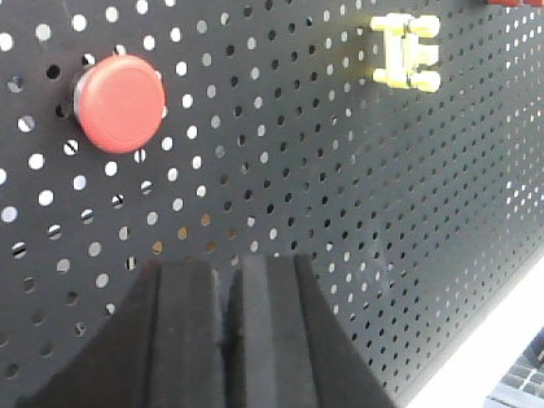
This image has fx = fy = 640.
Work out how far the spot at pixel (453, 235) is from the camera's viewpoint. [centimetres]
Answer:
roughly 53.8 centimetres
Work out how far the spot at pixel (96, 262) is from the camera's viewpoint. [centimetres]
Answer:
roughly 28.2 centimetres
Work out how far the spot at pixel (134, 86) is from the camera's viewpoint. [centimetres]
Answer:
roughly 24.8 centimetres
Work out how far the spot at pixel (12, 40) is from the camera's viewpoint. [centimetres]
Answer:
roughly 23.0 centimetres
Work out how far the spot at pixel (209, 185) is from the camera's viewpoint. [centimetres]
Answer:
roughly 32.4 centimetres
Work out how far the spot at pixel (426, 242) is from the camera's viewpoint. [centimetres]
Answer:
roughly 50.9 centimetres
